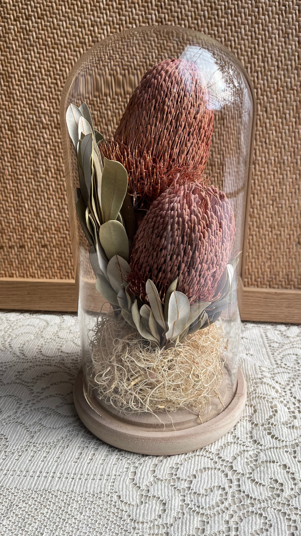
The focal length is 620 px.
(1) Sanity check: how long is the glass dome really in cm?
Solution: 28.9 cm.
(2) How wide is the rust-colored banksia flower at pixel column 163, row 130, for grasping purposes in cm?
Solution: 6.1 cm.
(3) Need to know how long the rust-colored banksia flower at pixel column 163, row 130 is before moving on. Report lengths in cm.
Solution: 9.5 cm.
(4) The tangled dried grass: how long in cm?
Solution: 8.9 cm.
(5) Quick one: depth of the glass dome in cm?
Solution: 39.3 cm.
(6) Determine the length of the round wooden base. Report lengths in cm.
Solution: 10.0 cm.
